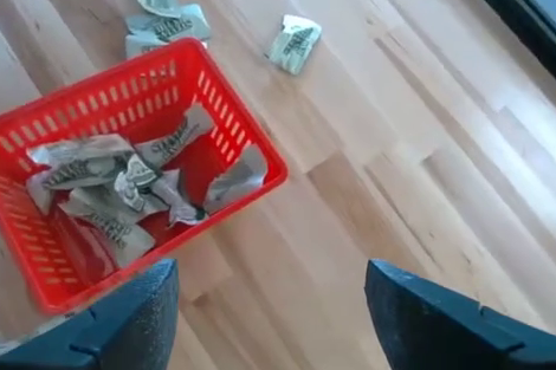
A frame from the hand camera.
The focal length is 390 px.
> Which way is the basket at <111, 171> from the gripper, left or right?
Left.
